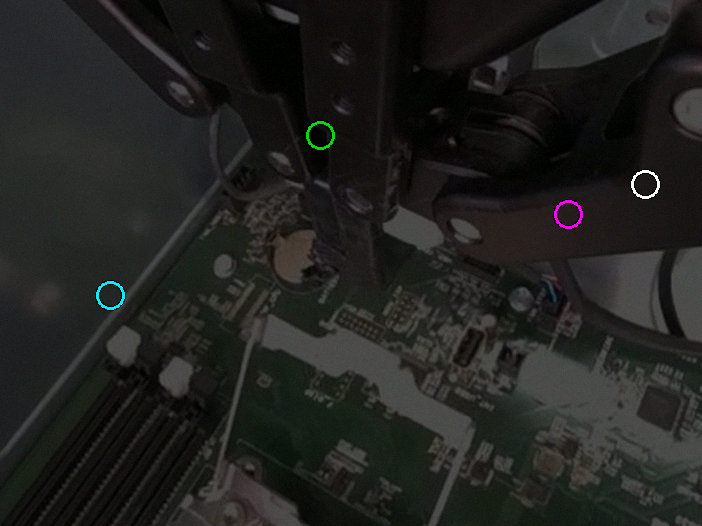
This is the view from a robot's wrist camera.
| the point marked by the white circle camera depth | 0.08 metres |
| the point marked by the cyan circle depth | 0.24 metres |
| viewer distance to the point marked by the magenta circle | 0.09 metres |
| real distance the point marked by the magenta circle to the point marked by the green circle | 0.05 metres |
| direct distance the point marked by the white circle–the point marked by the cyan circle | 0.19 metres |
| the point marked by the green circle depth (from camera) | 0.13 metres |
